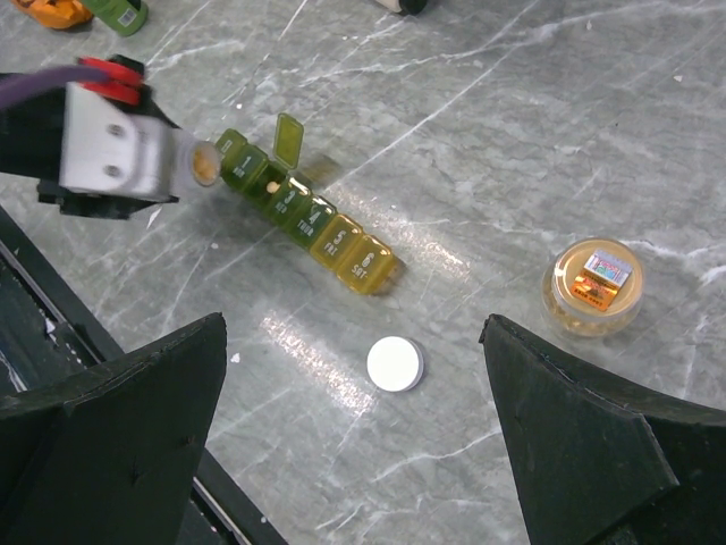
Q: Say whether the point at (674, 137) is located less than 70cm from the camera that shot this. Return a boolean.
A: true
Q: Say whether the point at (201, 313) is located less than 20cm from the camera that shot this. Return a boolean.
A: false
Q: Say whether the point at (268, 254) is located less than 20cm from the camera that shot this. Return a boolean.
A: false
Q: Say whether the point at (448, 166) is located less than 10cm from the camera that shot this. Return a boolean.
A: false
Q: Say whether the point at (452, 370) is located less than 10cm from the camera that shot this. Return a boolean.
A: false
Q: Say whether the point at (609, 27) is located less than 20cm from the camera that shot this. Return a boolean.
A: false
